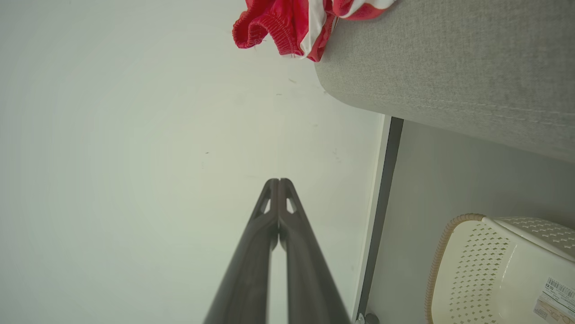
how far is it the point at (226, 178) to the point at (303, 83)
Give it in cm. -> Approximately 35.0 cm.
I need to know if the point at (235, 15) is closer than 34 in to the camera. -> Yes.
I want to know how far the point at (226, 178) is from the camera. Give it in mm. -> 660 mm, roughly.
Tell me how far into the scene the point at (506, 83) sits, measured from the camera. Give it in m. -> Looks like 0.115 m.
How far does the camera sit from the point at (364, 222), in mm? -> I'd estimate 795 mm.
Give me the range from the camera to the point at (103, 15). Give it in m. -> The depth is 0.448 m.
